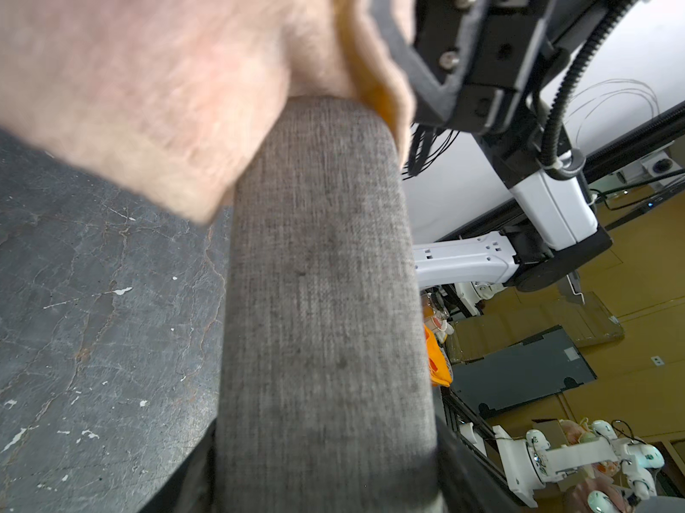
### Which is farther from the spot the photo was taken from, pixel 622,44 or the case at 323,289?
Pixel 622,44

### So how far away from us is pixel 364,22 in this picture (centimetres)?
8.6 centimetres

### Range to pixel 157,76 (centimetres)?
6.0 centimetres

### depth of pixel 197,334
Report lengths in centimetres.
31.8 centimetres

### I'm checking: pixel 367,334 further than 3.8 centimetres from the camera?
Yes

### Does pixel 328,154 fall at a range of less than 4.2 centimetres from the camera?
No

